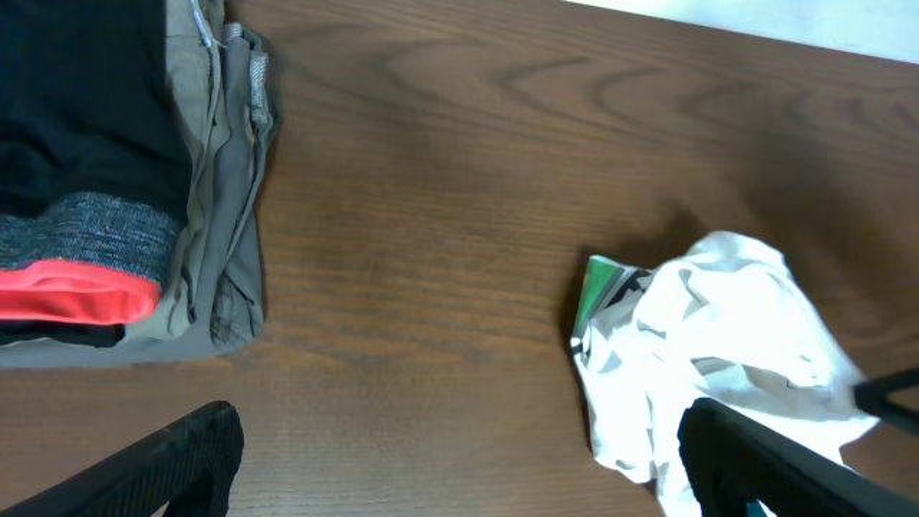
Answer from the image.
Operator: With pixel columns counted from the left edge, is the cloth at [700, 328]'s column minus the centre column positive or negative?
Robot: positive
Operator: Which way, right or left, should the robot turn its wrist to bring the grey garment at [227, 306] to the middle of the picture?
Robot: left
